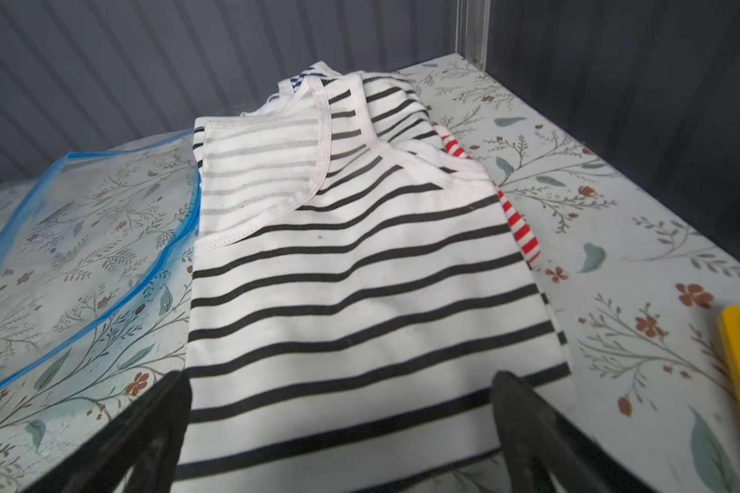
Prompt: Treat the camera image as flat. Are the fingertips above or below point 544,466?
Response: Above

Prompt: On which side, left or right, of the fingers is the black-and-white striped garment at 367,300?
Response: Right

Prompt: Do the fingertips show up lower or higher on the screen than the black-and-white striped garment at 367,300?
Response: Lower

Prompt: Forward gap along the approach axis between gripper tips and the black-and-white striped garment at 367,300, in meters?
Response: About 0.058 m

